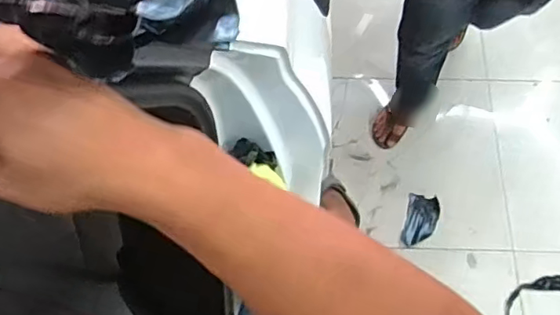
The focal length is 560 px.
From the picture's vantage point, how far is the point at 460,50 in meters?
2.140

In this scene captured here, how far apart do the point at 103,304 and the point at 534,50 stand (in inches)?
74.77

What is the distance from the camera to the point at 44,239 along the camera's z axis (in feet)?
3.465

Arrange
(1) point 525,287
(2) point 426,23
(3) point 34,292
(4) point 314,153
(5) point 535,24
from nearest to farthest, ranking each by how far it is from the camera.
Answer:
(4) point 314,153 < (3) point 34,292 < (2) point 426,23 < (1) point 525,287 < (5) point 535,24

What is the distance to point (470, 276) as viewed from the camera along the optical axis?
1.839 m

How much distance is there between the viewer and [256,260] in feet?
0.972

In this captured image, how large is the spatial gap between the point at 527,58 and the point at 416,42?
94.3 centimetres

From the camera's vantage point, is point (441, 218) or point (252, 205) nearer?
point (252, 205)

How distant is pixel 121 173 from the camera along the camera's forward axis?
0.904ft

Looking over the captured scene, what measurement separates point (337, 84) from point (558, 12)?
93.8 centimetres

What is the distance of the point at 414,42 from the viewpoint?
1.508 meters

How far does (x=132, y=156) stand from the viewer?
0.277m

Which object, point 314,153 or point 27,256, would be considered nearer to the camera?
point 314,153

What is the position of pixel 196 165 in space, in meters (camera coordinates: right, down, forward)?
(-0.043, 0.004, 0.287)

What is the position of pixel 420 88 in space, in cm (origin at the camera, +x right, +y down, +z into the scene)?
(45.3, -22.4, 180.2)

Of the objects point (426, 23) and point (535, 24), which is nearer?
point (426, 23)

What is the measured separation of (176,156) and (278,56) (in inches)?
18.25

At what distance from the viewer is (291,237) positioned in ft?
0.975

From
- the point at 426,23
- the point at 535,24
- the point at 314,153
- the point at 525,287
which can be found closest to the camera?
the point at 314,153

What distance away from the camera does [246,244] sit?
0.968 feet

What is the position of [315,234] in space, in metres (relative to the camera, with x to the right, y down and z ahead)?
(0.019, 0.040, 0.298)

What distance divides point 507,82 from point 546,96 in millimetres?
152

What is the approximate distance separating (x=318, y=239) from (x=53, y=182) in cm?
13.8
